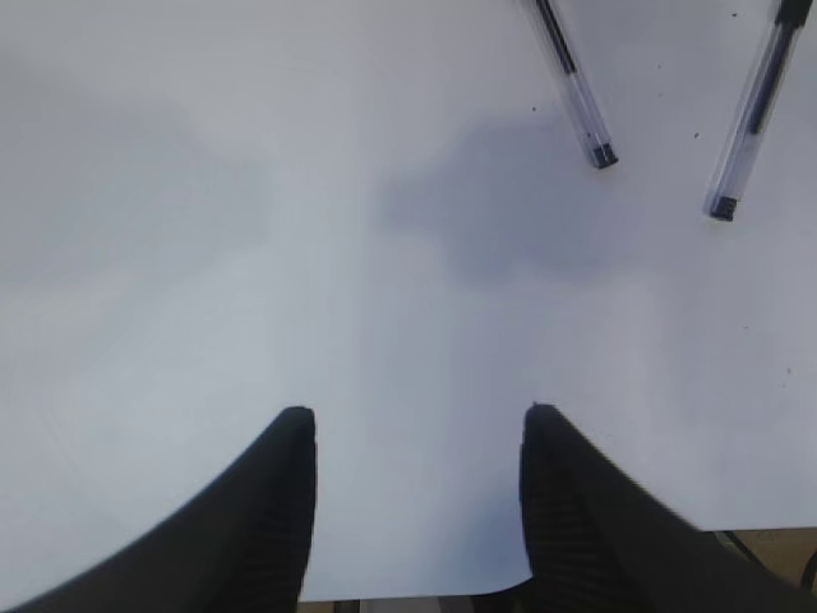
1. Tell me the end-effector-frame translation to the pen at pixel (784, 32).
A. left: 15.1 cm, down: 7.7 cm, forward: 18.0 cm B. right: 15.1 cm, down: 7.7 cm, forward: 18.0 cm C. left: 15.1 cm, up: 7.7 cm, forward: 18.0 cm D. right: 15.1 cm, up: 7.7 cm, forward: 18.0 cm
D
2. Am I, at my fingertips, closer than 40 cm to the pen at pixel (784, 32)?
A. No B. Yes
B
